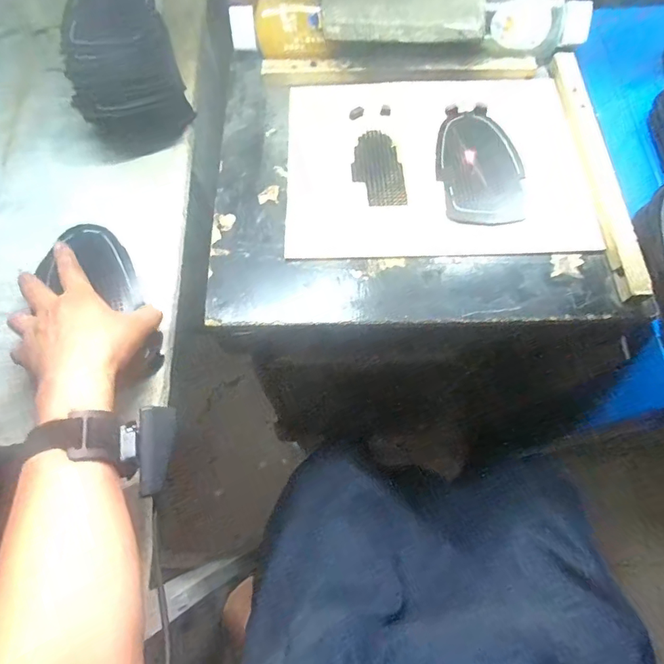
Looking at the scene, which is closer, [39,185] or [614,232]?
[614,232]

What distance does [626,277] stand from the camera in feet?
1.44

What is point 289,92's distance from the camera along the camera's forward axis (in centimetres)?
55.8

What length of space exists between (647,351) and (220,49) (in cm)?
63.1

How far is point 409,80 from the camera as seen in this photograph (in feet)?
1.83

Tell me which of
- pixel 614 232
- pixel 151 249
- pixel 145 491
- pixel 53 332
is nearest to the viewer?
pixel 145 491

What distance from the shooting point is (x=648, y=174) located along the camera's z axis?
55.4 cm

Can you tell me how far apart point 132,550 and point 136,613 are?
3.9 cm

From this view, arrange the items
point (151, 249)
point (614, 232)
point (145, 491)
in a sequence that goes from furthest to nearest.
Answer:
1. point (151, 249)
2. point (614, 232)
3. point (145, 491)

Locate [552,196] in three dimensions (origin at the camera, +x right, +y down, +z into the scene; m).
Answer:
(0.240, -0.147, 0.484)

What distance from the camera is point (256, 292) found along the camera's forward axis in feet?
1.49

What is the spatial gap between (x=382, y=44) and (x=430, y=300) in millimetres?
332

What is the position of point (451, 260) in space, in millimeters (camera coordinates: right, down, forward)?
(125, -74, 464)

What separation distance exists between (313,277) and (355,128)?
0.21 m

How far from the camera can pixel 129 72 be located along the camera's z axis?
19.65 inches

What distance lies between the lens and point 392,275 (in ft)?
1.50

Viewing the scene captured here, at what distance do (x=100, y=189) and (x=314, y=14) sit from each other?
33.4 cm

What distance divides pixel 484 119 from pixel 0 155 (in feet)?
1.97

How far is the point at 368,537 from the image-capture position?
55.2 centimetres

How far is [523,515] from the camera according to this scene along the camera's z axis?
0.55 meters

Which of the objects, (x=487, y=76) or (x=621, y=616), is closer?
(x=621, y=616)

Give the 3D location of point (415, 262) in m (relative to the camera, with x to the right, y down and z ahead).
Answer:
(0.087, -0.073, 0.465)
